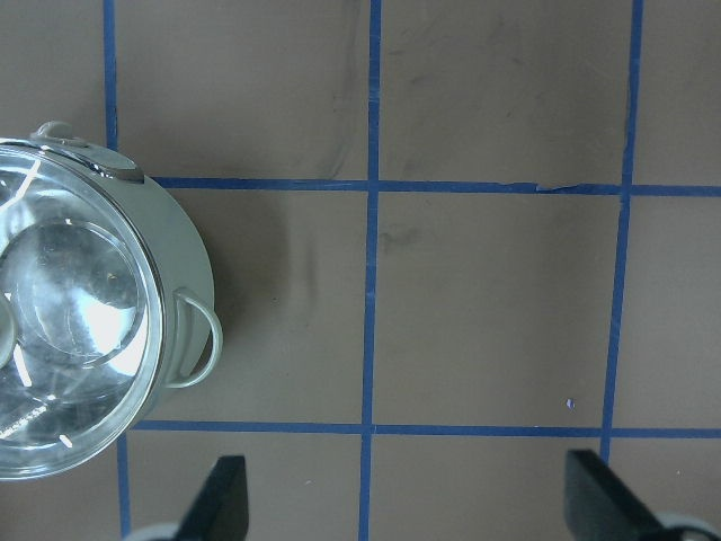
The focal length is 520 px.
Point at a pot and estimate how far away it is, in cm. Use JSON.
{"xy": [108, 320], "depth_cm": 45.1}
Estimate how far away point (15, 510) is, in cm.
52.8
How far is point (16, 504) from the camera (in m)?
0.527
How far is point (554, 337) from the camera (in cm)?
50.5
